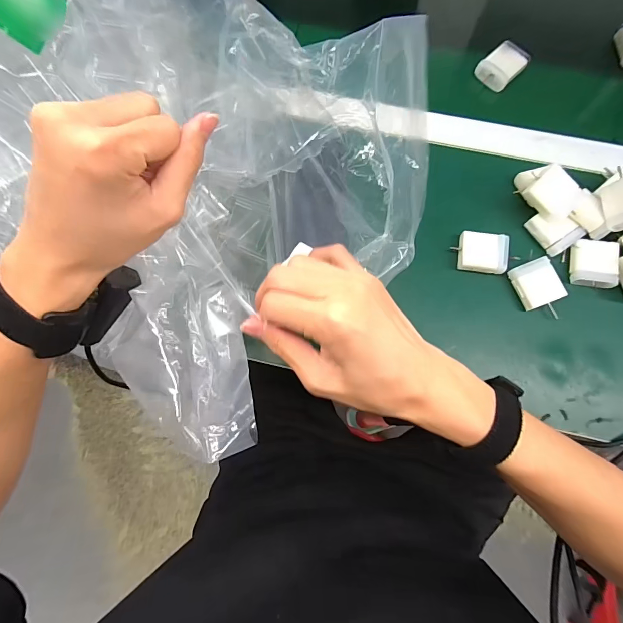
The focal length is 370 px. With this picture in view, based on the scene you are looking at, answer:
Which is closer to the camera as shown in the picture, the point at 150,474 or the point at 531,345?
the point at 531,345

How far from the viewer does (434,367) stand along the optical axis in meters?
0.253

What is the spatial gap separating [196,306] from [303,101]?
0.250m

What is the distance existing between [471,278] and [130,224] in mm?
343

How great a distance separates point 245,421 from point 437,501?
0.411m

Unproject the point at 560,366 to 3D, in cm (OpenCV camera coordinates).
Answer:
(25.7, 5.7, 38.3)

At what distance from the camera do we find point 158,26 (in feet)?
1.224

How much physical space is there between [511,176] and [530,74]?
2.234 feet

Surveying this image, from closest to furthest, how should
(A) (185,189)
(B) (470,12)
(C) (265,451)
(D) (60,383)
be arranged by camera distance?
(A) (185,189), (C) (265,451), (D) (60,383), (B) (470,12)

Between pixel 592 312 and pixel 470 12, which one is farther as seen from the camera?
pixel 470 12

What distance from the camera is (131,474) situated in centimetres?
106.8

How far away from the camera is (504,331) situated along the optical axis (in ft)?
1.309

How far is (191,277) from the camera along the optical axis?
0.269 meters

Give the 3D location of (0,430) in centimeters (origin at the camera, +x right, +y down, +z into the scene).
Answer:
(-21.6, 8.3, 25.7)

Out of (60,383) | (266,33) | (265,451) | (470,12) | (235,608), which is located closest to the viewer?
(235,608)

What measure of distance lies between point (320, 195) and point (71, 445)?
1.109m

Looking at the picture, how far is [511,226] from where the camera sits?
410mm

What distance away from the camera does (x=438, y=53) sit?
2.838 feet

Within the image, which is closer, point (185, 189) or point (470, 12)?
point (185, 189)

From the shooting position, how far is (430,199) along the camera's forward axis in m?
0.412

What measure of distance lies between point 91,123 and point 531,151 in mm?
480

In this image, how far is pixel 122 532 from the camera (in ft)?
3.452

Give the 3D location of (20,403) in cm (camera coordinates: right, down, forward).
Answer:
(-20.7, 6.5, 26.3)
